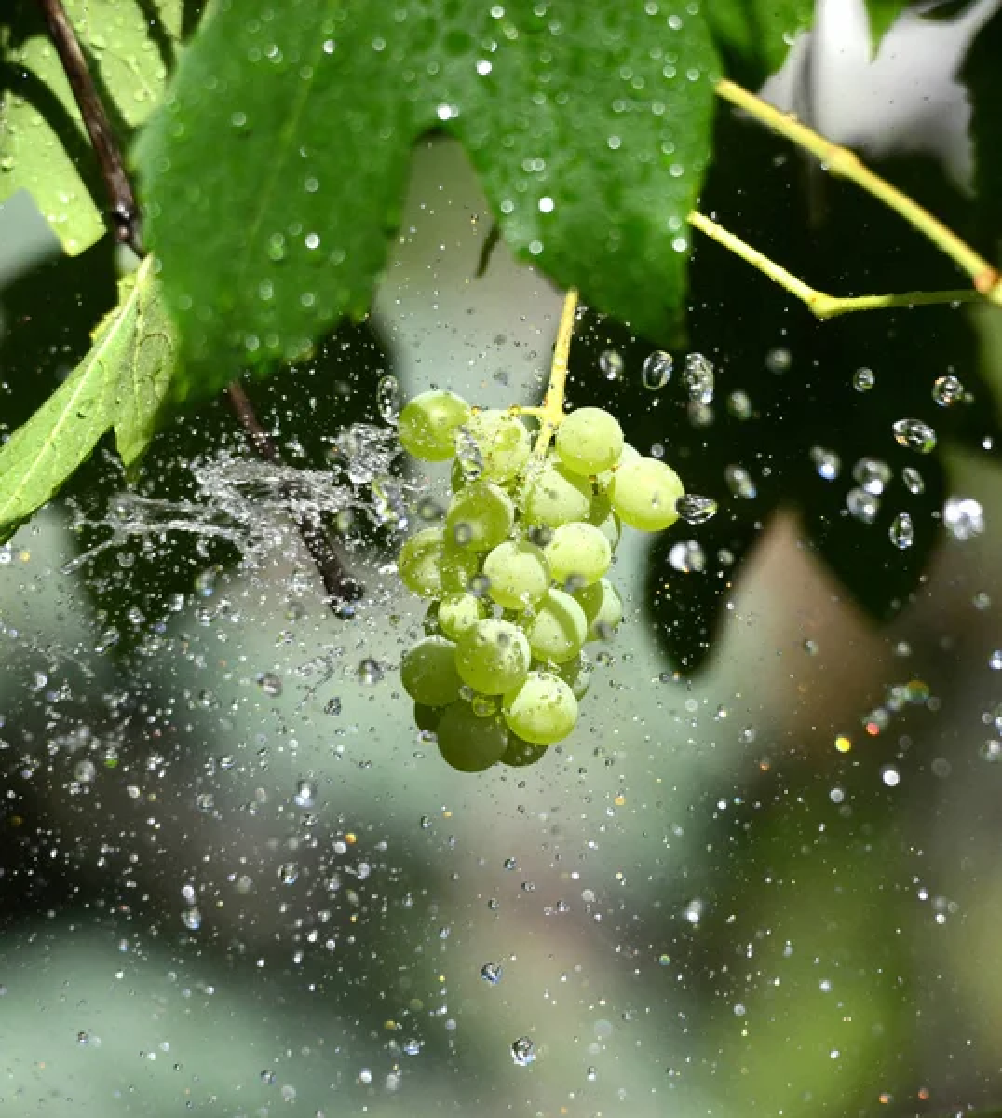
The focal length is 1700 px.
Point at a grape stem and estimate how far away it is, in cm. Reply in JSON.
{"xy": [555, 379], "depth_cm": 34.9}
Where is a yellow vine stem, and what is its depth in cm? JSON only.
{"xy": [820, 297], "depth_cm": 33.8}
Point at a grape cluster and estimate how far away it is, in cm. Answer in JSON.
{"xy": [518, 571], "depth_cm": 35.4}
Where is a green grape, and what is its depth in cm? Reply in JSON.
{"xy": [434, 565], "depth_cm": 36.9}
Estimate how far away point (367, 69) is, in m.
0.268
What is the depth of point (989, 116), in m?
0.425
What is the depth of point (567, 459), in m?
0.357
